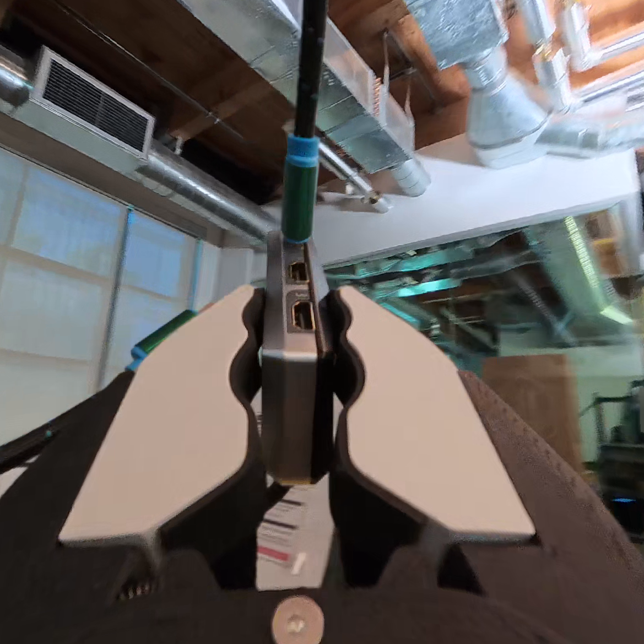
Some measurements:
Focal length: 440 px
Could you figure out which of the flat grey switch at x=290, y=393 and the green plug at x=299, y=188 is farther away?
the green plug
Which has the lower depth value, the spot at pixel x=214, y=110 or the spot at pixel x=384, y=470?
the spot at pixel x=384, y=470
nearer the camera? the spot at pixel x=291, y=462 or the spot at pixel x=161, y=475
the spot at pixel x=161, y=475
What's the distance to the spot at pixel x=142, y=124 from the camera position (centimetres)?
~269 cm
